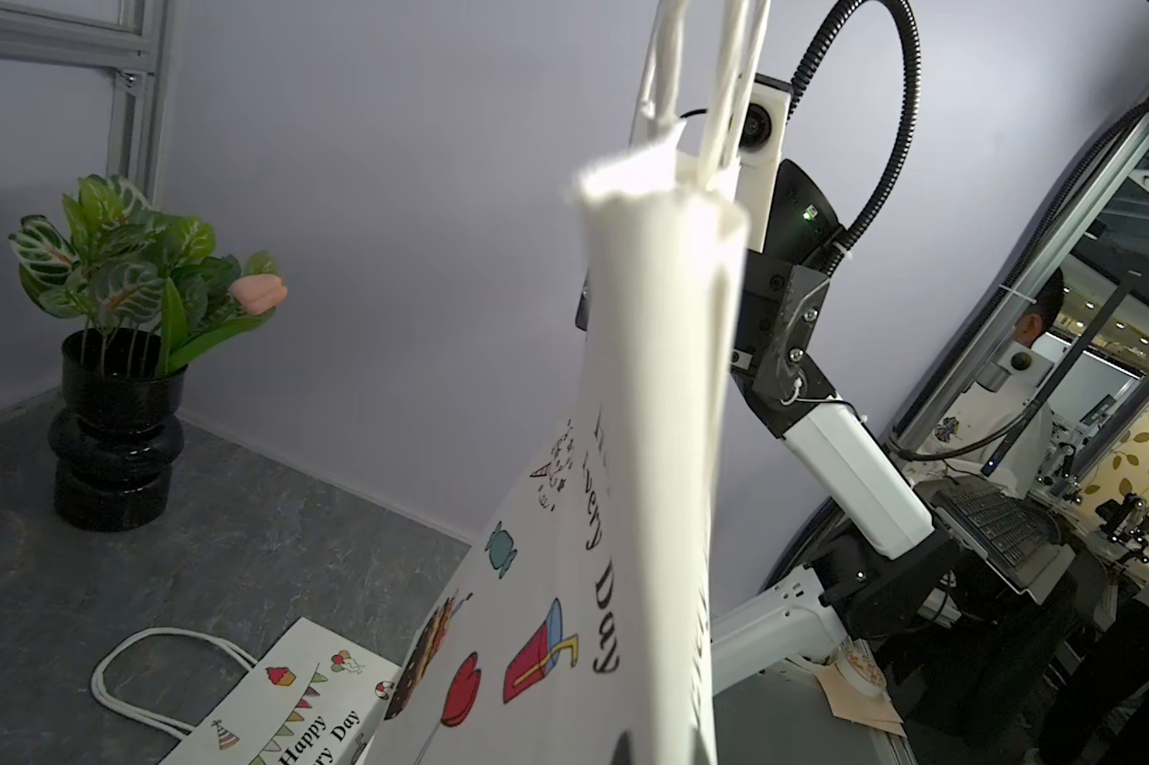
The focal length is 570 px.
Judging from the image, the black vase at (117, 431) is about 19.6 cm long.
